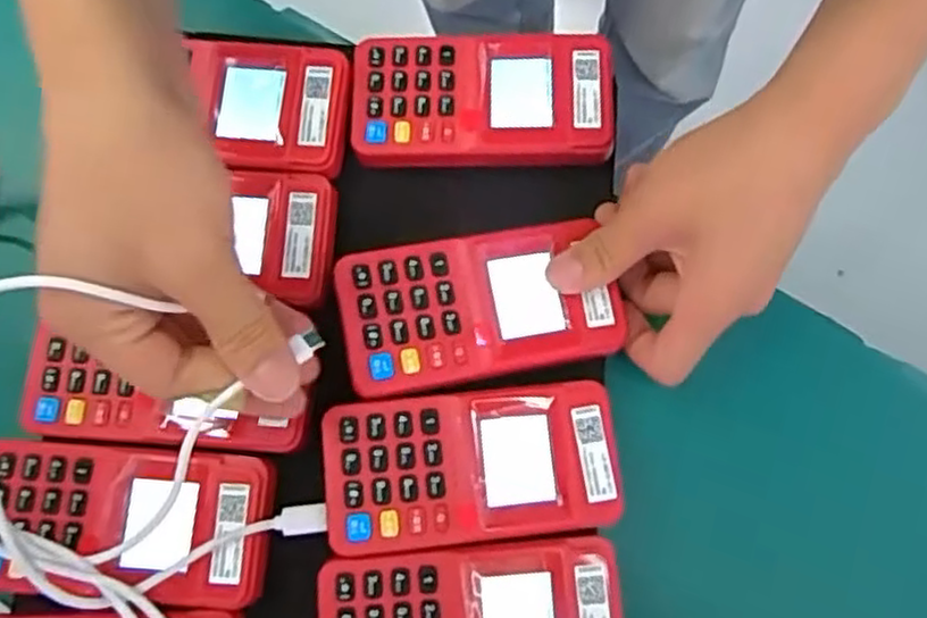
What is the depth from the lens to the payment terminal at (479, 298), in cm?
33.6
